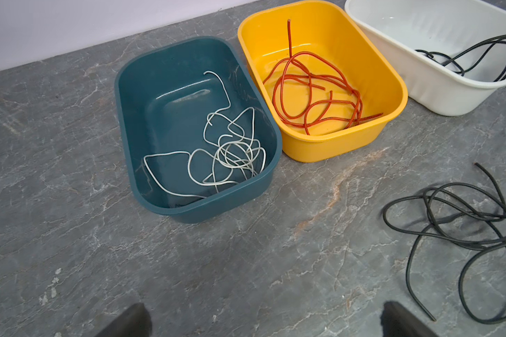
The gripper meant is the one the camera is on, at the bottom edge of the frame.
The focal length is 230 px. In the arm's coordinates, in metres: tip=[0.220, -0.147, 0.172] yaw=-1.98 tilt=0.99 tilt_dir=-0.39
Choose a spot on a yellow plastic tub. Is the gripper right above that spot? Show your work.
Yellow plastic tub: at (326, 33)
Where the gripper would land: (264, 325)
Gap right in the image ≈ 0.111 m
Gap up in the image ≈ 0.389 m
Image right, in the arm's axes = (cos(yaw), sin(yaw)) = (cos(-1.98), sin(-1.98)) = (-0.398, -0.917)
Image up, in the arm's axes = (-sin(yaw), cos(yaw)) = (0.917, -0.398)
Move = gap right · image right + gap up · image up = 0.111 · (-0.398, -0.917) + 0.389 · (0.917, -0.398) = (0.313, -0.257) m
Goal = tip + move = (0.220, -0.147) + (0.313, -0.257) = (0.533, -0.404) m
Distance to move = √(0.313² + (-0.257)²) = 0.405 m
Lined up (within 0.02 m)? 0.405 ≥ 0.02, so no
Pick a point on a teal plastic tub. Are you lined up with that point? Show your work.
Teal plastic tub: at (166, 96)
Where the gripper would land: (264, 325)
Gap right in the image ≈ -0.148 m
Gap up in the image ≈ 0.300 m
Image right, in the arm's axes = (cos(yaw), sin(yaw)) = (cos(-1.98), sin(-1.98)) = (-0.398, -0.917)
Image up, in the arm's axes = (-sin(yaw), cos(yaw)) = (0.917, -0.398)
Move = gap right · image right + gap up · image up = -0.148 · (-0.398, -0.917) + 0.300 · (0.917, -0.398) = (0.334, 0.016) m
Goal = tip + move = (0.220, -0.147) + (0.334, 0.016) = (0.554, -0.131) m
Distance to move = √(0.334² + 0.016²) = 0.334 m
Lined up (within 0.02 m)? 0.334 ≥ 0.02, so no
